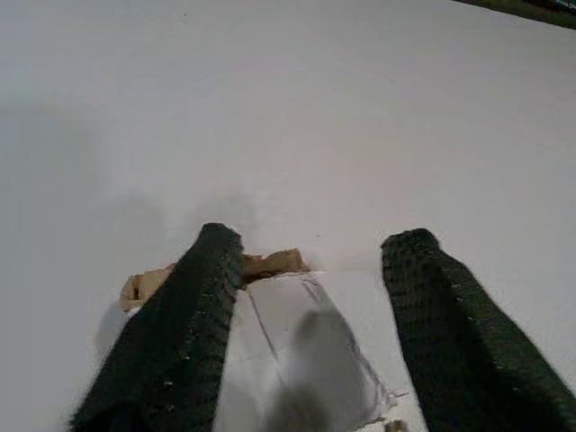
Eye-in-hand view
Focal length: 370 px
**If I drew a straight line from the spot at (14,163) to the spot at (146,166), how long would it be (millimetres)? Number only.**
50

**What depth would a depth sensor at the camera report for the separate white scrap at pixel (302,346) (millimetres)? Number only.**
106

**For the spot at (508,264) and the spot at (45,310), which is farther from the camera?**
spot at (508,264)

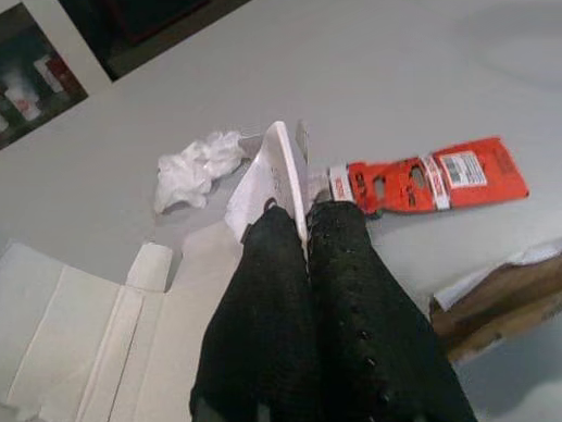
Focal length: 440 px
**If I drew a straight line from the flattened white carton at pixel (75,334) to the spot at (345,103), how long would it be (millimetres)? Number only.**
254

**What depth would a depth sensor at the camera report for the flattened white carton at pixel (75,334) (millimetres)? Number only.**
182

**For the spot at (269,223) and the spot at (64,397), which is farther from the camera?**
spot at (64,397)

